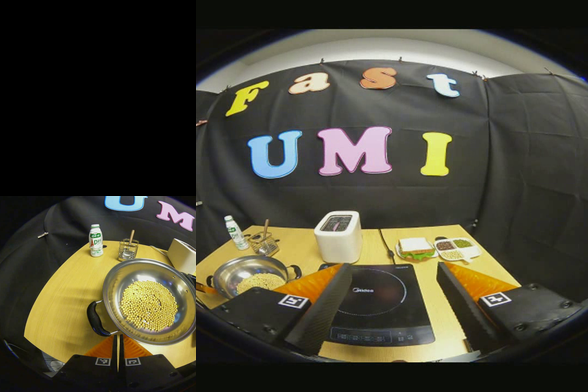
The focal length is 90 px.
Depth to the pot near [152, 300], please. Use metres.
0.206 metres
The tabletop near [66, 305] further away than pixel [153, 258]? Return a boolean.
False
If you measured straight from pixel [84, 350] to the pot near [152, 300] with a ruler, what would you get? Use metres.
0.234 metres
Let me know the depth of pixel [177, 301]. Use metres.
0.184 metres
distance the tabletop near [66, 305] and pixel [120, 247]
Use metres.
0.318 metres
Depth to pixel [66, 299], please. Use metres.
0.270 metres
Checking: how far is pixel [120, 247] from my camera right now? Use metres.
0.313 metres
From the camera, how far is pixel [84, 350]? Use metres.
0.173 metres
